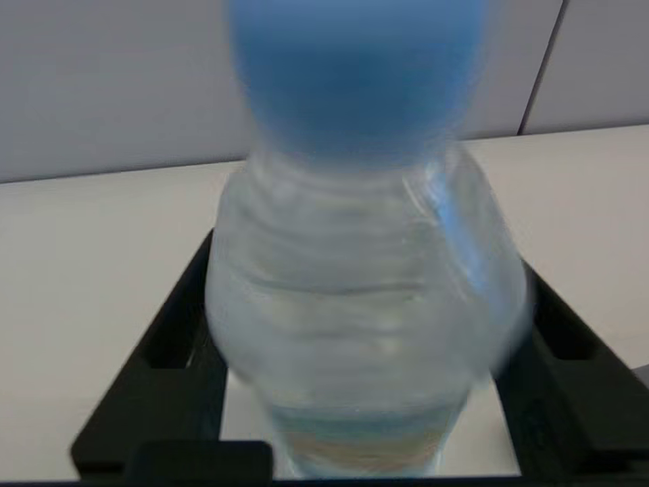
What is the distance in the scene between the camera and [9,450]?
18.5 centimetres

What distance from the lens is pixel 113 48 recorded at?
0.797 feet

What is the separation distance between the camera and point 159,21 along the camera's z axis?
9.25 inches

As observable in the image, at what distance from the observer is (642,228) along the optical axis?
25.1cm

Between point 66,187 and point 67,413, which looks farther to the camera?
point 66,187

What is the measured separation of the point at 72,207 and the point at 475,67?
0.274 m

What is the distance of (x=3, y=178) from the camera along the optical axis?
302mm

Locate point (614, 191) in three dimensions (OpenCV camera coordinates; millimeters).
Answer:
(182, -32, 272)

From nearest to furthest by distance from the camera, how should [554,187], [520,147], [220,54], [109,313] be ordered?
1. [109,313]
2. [220,54]
3. [554,187]
4. [520,147]

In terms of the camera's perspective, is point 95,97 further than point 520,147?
No

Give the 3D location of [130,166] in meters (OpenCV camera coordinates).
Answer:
(-0.136, -0.054, 0.306)

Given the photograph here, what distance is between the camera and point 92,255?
25.7cm

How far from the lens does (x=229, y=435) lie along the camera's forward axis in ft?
0.609

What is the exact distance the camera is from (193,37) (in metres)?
0.243

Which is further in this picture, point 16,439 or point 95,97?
point 95,97

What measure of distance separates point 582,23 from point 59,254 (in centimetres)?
34.0

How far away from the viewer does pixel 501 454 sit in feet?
0.575

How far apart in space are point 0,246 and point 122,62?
136 millimetres

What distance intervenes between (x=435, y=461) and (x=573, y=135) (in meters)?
0.252

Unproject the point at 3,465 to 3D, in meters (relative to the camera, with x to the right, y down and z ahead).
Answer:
(-0.136, 0.094, 0.181)

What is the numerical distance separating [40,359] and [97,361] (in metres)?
0.030

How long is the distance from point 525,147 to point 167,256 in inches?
9.80

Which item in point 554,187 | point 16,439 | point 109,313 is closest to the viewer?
point 16,439
